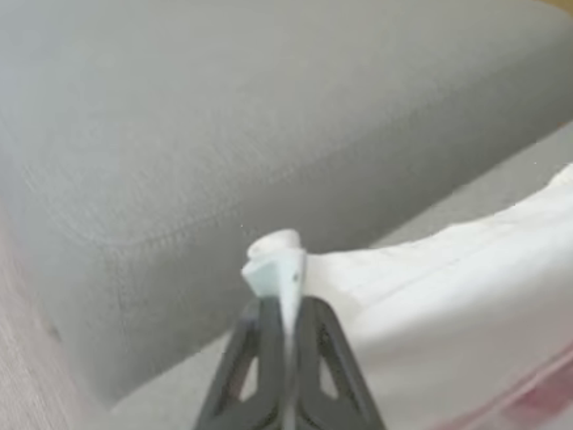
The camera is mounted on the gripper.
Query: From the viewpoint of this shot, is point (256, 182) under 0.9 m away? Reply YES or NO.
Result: YES.
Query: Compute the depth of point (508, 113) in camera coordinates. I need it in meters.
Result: 0.576 m.
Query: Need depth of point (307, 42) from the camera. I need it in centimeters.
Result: 62.2 cm.
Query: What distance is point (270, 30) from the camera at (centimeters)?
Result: 66.7 cm.
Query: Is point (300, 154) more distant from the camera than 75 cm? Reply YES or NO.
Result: NO.
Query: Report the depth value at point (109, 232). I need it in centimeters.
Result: 48.0 cm.
